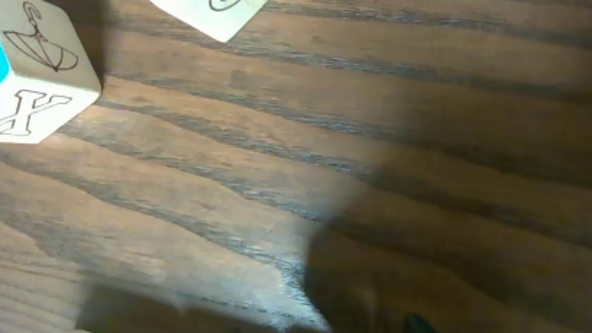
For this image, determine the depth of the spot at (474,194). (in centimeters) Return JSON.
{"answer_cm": 10.5}
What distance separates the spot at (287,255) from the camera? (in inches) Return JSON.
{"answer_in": 4.7}
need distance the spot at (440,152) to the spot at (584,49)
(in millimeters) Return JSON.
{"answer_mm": 36}
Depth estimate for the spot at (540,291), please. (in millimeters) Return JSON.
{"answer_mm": 100}
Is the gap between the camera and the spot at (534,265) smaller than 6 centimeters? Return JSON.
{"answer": false}
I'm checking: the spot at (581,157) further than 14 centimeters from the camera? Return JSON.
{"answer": false}
